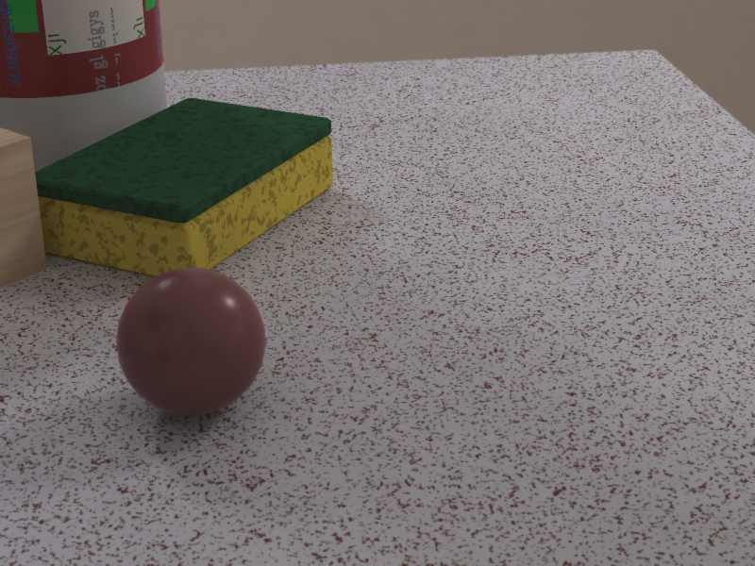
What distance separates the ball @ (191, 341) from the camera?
I'd estimate 0.346 m.
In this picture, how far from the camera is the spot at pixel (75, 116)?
Roughly 0.507 m from the viewpoint.
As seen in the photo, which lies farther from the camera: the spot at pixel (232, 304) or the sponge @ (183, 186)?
the sponge @ (183, 186)
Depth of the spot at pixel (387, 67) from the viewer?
It's 0.676 m away.
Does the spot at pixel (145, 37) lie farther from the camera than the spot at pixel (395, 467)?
yes
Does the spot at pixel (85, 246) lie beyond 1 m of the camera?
no
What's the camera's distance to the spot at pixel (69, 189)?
The spot at pixel (69, 189) sits about 0.450 m away.
